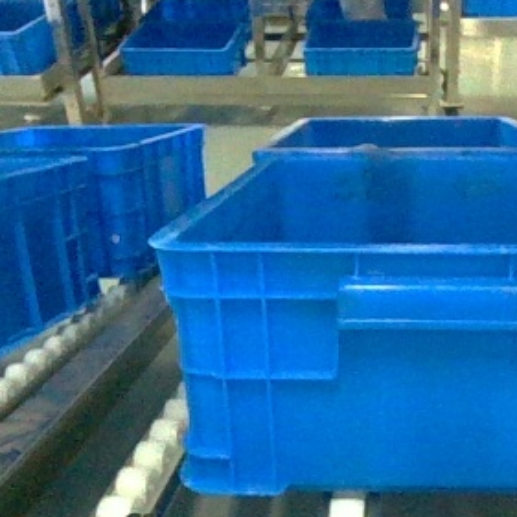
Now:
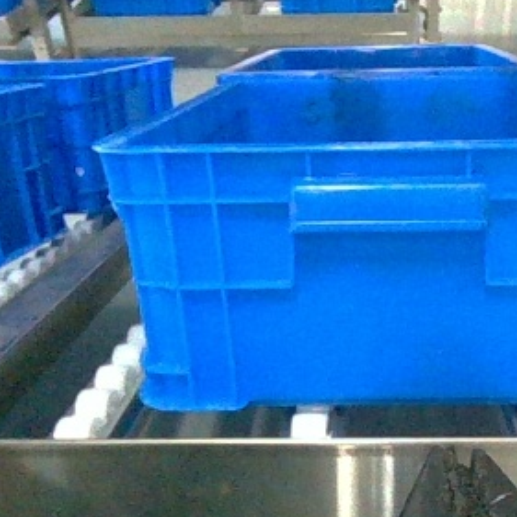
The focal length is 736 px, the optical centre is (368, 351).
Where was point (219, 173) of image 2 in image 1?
[270, 271]
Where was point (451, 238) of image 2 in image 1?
[492, 335]
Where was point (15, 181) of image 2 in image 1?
[56, 250]
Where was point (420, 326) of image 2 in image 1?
[459, 418]
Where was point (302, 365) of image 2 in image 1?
[342, 452]
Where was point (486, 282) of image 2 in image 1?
out of view
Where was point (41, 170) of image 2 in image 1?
[80, 239]
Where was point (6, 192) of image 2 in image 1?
[47, 261]
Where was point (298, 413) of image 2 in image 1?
[335, 498]
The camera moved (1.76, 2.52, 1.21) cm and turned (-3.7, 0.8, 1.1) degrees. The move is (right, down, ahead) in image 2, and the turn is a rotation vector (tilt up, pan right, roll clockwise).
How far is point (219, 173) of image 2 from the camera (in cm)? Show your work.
Match in image 1: (270, 271)
Lens distortion: small
Without the rotation = (270, 271) rotated by (3.7, -0.8, -1.1) degrees = (257, 224)
Disparity in y = 224 - 173 = 51 px
Pixels from centre = 224 - 351 = -127 px
Depth = (focal length × move down - pixels from centre × move ahead) / disparity = (736 × 2.52 - (-127) × 1.21) / 51 = (1854.72 - (-153.67)) / 51 = 2008.39 / 51 = 39.4 cm
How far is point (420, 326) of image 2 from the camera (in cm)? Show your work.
Match in image 1: (459, 418)
Lens distortion: small
Without the rotation = (459, 418) rotated by (3.7, -0.8, -1.1) degrees = (449, 369)
Disparity in y = 369 - 326 = 43 px
Pixels from centre = 369 - 351 = 18 px
Depth = (focal length × move down - pixels from centre × move ahead) / disparity = (736 × 2.52 - 18 × 1.21) / 43 = (1854.72 - 21.78) / 43 = 1832.94 / 43 = 42.6 cm
